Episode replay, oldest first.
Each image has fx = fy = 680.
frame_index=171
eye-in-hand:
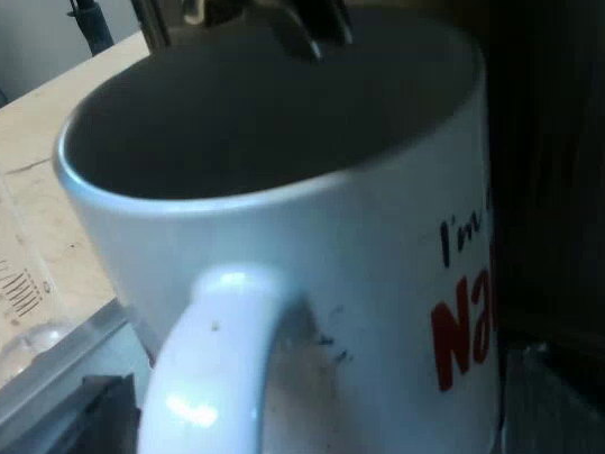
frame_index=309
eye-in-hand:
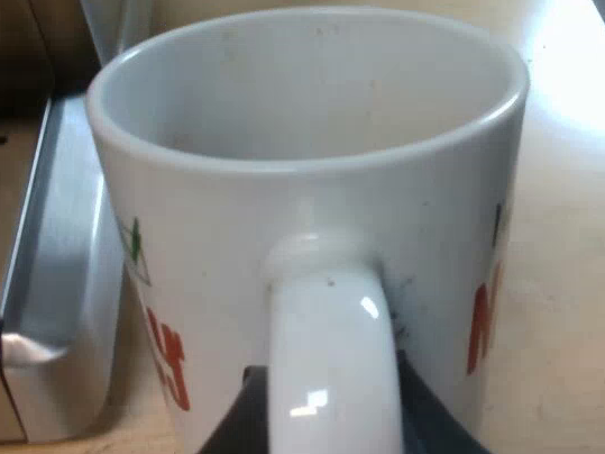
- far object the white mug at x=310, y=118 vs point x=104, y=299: point x=104, y=299
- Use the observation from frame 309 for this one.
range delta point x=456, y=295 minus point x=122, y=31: -17.8 cm
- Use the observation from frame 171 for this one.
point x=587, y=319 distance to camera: 17.9 cm
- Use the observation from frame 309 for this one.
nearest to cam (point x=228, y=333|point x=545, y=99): point x=228, y=333
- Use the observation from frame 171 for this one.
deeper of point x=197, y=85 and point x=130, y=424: point x=197, y=85
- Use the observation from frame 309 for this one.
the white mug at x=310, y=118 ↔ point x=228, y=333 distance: 6.9 cm
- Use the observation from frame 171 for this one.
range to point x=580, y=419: 9.1 cm
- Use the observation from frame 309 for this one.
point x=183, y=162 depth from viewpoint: 11.1 cm
